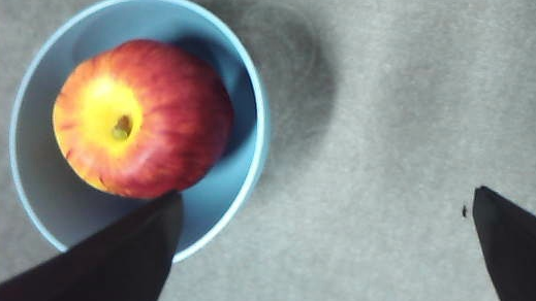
Question: Would shifting the gripper to the right, as the camera sees it, shrink its sideways misalignment with the apple at [142, 115]?
Answer: no

Question: From the camera's view, to sweep the apple at [142, 115] away from the gripper, do you sweep to the left?
Answer: yes

